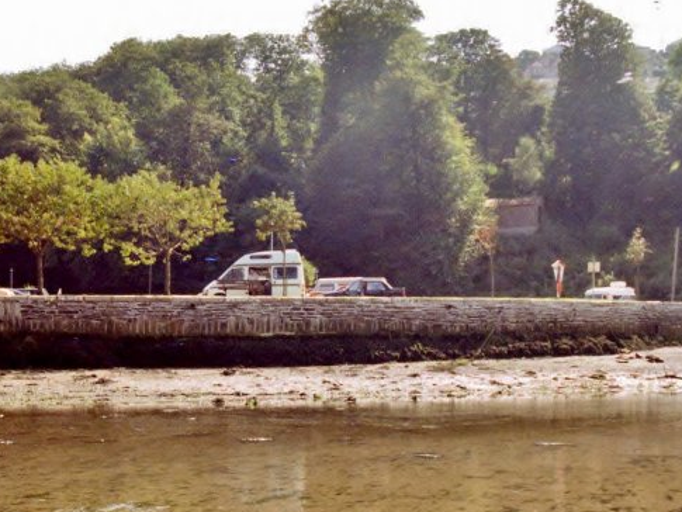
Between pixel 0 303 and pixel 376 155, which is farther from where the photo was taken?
pixel 376 155

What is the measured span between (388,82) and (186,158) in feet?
46.0

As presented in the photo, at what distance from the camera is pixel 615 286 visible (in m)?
58.9

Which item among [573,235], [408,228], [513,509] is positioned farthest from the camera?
[573,235]

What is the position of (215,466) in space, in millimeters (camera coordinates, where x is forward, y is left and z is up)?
(15907, 1955, -3292)

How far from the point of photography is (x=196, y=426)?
20.5 meters

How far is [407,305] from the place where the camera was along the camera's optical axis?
32.9 metres

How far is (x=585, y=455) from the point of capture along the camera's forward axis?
17.8 m

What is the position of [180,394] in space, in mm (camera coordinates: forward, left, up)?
(25670, 4043, -3496)

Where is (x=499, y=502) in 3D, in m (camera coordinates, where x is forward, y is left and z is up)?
(13.41, -2.06, -3.20)

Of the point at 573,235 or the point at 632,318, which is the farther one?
the point at 573,235

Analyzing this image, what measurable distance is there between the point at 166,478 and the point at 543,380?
1765 cm

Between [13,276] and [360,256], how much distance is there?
22271 millimetres

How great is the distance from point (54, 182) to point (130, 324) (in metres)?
14.7

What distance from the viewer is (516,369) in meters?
31.6

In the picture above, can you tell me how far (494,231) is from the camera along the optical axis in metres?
73.5

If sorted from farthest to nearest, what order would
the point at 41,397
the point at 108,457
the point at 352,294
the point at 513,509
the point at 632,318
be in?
the point at 352,294, the point at 632,318, the point at 41,397, the point at 108,457, the point at 513,509

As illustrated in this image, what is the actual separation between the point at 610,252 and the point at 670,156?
10416mm

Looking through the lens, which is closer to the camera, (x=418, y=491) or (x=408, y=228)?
(x=418, y=491)

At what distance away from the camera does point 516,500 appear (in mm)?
13602

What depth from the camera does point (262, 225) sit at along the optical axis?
51189 millimetres

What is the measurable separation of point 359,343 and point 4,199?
732 inches

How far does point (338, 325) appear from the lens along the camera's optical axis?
31720 millimetres
